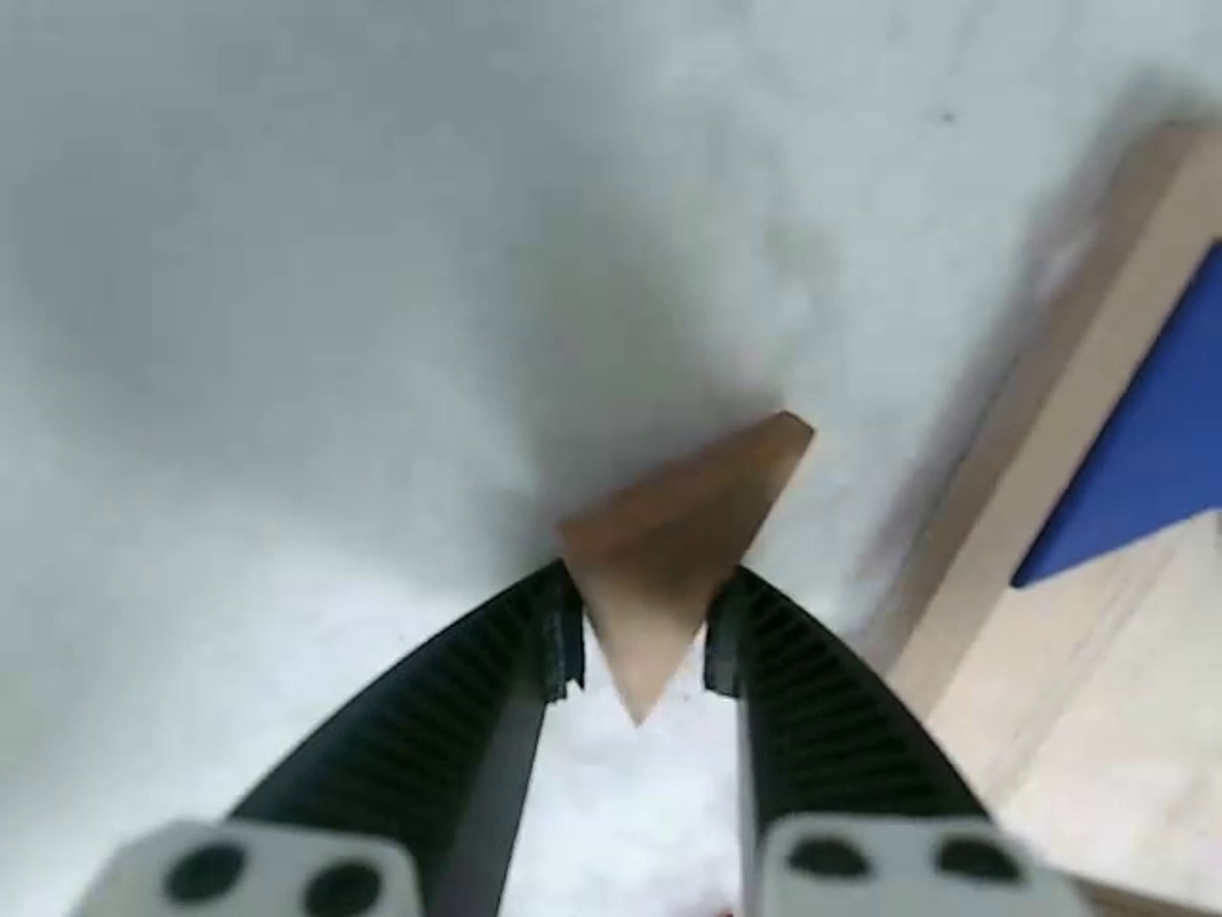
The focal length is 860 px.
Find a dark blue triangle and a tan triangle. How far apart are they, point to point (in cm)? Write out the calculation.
Dark blue triangle: pixel (1148, 476), depth ≈ 12.6 cm
Tan triangle: pixel (652, 554), depth ≈ 11.6 cm
Difference across the image ≈ 7.4 cm
Depth difference = 12.6 − 11.6 = 1.0 cm
Straight-line distance = √(difference across the image² + depth difference²) = √(7.4² + 1.0²) = 7.5 cm
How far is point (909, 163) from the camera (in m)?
0.106
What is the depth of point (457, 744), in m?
0.092
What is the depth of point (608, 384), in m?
0.112
